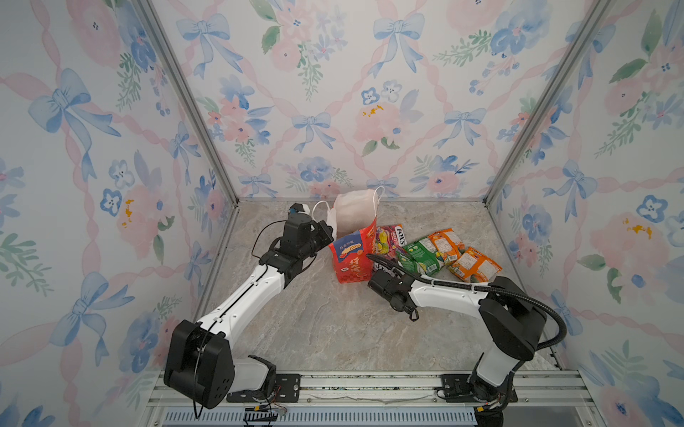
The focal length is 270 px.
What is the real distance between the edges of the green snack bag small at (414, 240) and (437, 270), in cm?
14.2
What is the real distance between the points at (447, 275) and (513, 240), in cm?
34.9
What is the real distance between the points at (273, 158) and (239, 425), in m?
0.90
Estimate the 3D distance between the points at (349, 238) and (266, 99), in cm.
56.8
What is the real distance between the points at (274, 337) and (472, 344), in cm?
62.6
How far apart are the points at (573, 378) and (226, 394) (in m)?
0.96
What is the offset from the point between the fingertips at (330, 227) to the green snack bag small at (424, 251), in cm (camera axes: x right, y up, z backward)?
34.7, -9.1, -19.2
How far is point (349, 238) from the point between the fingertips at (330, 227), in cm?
8.0
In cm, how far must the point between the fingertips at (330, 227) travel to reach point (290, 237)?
22.9
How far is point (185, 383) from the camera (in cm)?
42.5
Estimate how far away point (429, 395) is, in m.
0.75
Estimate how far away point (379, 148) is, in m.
1.06
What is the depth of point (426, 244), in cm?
104.4
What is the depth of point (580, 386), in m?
0.77
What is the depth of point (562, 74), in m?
0.82
